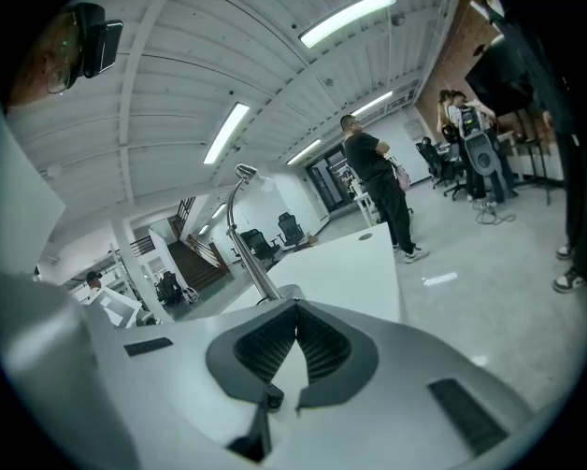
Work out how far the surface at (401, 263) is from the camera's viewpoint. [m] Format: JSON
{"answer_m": 1.299}
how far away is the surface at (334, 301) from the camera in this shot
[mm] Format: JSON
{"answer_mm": 286}
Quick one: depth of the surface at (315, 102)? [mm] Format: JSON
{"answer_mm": 2228}
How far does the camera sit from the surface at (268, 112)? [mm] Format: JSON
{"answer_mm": 1976}
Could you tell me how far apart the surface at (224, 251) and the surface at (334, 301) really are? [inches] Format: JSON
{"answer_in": 196.3}
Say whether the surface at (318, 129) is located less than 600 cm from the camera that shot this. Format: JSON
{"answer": true}
